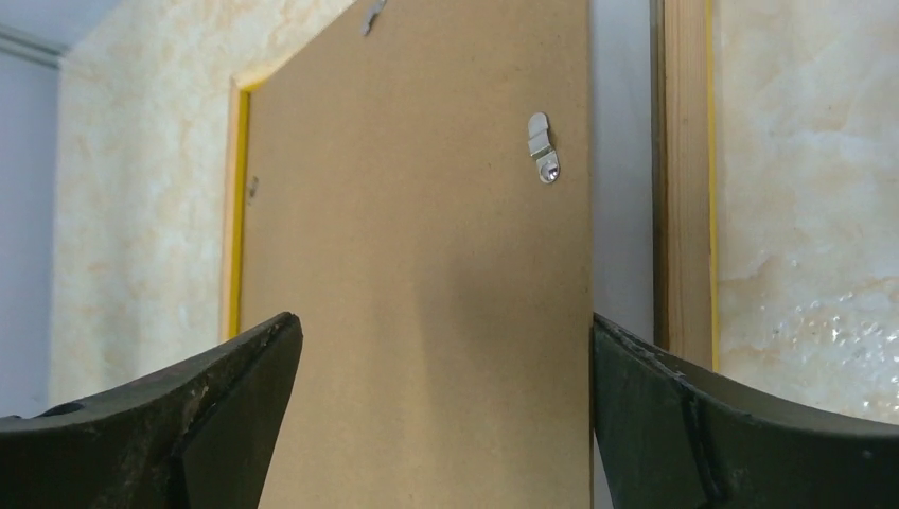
Question: How far are the fingers' ends from the small metal clip located at [544, 156]? Measure in centimeters. Roughly is fine. Reply in plain English.
Answer: The distance separating the small metal clip located at [544, 156] from the fingertips is 7 cm.

Question: Given the gripper's current pointing direction, how far ahead of the fingertips is the brown backing board located at [417, 246]? Measure in centimeters. Roughly is fine. Reply in plain English.
Answer: The brown backing board located at [417, 246] lies ahead of the gripper tips, along the gripper axis, by 5 cm.

Question: Would you say the brown backing board located at [417, 246] is left or right of the gripper? Reply in plain English.
Answer: From the hand's current position, the brown backing board located at [417, 246] is to the left.

